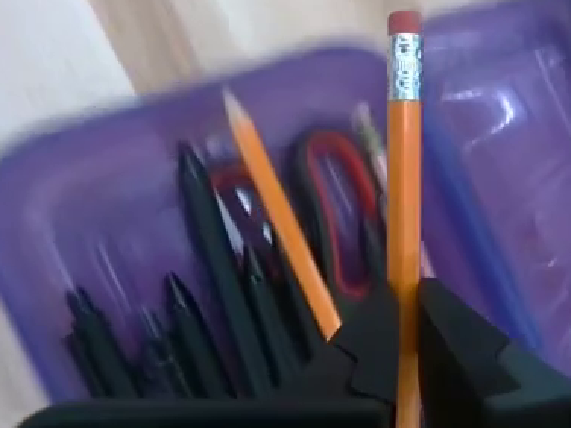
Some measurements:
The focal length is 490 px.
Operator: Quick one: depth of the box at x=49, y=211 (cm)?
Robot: 17.1 cm
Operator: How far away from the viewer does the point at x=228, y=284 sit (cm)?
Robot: 17.1 cm
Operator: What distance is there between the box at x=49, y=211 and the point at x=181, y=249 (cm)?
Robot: 4.3 cm
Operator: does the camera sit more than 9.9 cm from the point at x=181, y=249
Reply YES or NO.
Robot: YES
